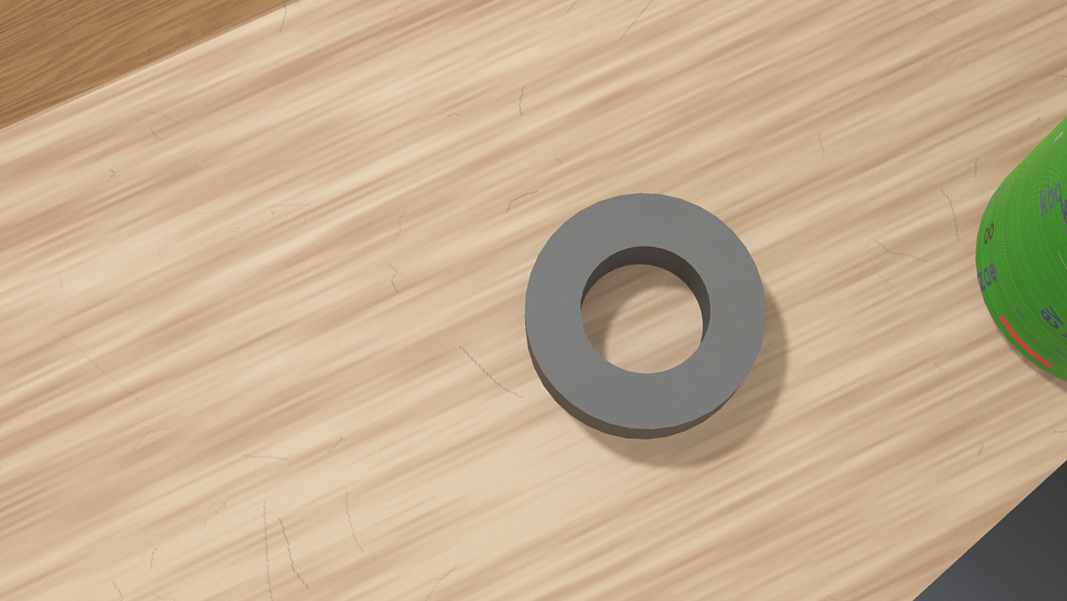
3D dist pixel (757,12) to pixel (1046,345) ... 11.7 cm
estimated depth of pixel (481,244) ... 41.2 cm
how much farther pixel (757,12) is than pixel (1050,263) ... 7.2 cm
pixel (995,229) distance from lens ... 38.8 cm
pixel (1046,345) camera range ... 38.3 cm
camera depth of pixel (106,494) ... 39.8 cm
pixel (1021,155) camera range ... 41.6 cm
